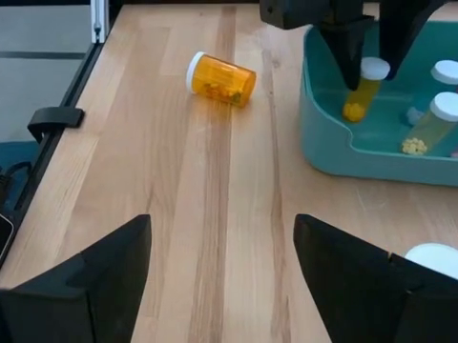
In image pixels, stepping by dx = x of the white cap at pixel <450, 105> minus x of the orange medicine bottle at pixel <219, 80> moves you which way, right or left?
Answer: Right.
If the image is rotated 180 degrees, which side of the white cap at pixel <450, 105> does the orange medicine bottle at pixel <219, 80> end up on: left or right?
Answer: Right.
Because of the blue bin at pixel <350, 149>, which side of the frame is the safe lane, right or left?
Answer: Left.
